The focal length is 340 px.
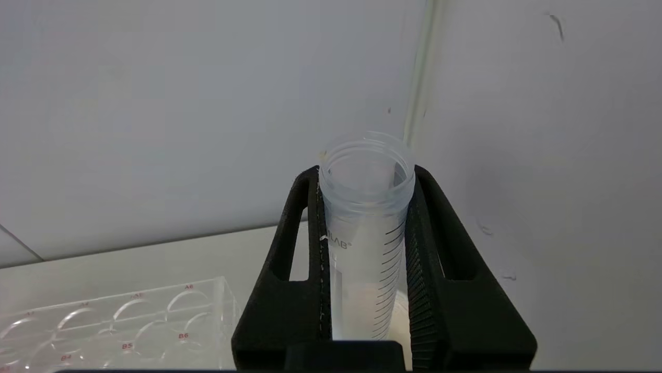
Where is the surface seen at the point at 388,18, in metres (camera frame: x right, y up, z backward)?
(0.045, 0.129, -0.261)

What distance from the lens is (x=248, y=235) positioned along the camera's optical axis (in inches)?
14.72

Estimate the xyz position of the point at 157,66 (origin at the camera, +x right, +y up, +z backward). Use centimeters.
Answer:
(-12.7, 8.8, -25.1)

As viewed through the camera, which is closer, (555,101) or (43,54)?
(555,101)

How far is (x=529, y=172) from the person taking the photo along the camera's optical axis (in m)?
0.196

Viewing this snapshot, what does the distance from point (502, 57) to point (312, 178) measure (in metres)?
0.138

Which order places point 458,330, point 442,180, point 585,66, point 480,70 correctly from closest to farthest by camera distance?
point 458,330, point 585,66, point 480,70, point 442,180

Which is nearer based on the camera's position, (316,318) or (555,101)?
(316,318)

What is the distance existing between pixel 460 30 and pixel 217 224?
0.301m

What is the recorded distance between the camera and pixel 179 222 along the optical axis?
0.366 m

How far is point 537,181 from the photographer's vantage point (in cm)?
19.0

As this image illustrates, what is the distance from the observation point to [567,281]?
179 mm

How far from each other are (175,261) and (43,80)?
192 mm

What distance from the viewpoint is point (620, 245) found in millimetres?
147

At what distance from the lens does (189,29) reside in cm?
23.8

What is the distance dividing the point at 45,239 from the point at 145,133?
178mm

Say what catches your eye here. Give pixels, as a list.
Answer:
- empty clear test tube (366, 218)

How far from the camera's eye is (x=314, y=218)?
14.2 centimetres
